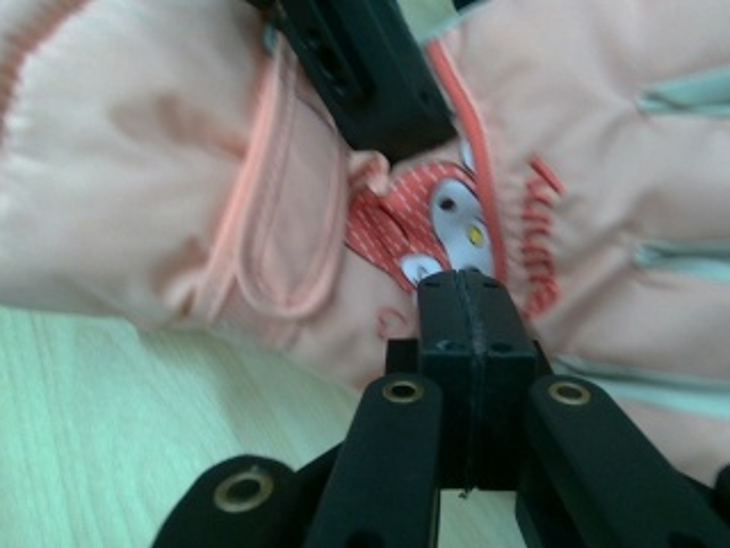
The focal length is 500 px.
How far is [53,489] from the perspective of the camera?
0.146m

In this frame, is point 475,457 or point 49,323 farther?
point 49,323

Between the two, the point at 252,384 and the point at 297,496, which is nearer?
the point at 297,496

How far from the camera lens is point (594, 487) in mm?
50

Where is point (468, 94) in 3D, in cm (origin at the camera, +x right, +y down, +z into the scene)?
(2.3, -4.0, 10.9)

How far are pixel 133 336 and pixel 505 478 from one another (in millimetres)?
131

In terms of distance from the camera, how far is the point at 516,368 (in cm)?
7.2

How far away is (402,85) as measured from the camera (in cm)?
8.3

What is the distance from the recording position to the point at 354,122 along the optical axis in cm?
8.6

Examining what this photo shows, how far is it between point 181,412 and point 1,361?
66mm

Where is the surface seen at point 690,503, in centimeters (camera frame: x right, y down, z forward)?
(3.2, 2.3, 4.6)

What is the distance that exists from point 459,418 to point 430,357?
12mm

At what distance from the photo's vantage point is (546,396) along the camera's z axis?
6.6cm

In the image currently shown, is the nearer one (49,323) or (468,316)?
(468,316)

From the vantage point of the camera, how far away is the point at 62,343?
0.552 ft

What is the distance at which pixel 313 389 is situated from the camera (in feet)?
0.488

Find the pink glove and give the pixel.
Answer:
(153, 195)
